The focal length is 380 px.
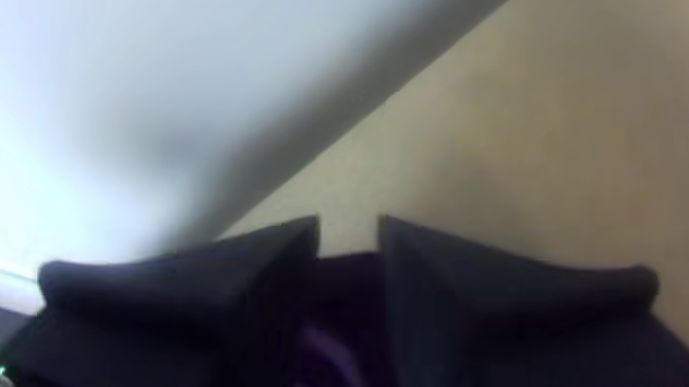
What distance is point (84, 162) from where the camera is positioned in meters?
0.50

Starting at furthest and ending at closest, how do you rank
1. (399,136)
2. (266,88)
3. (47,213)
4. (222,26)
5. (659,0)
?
(47,213) → (266,88) → (222,26) → (399,136) → (659,0)

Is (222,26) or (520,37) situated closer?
(520,37)

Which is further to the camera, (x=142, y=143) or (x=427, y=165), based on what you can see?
(x=142, y=143)

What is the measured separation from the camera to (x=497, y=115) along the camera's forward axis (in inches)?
8.52

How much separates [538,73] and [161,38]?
385 mm

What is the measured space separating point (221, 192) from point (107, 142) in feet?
0.79

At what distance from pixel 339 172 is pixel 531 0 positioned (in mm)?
195

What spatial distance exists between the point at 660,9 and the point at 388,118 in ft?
0.70

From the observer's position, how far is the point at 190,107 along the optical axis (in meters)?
0.47

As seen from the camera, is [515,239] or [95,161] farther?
[95,161]

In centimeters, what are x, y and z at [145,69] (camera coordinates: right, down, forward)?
(-24.7, -14.3, 39.6)

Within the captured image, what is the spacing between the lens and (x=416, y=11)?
432 mm

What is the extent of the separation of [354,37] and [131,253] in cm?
73.5

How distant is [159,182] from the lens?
1.957ft

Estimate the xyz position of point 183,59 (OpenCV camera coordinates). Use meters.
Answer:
(-0.196, -0.155, 0.402)

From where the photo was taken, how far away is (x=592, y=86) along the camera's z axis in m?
0.18

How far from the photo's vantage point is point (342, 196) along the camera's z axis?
0.29 metres

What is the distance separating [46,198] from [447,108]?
71.5 centimetres

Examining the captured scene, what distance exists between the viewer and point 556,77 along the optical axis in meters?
0.19

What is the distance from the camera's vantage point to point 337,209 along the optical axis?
28.8cm

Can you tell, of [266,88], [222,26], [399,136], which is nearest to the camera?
[399,136]

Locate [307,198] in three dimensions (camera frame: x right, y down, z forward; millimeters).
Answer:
(-30, 5, 313)
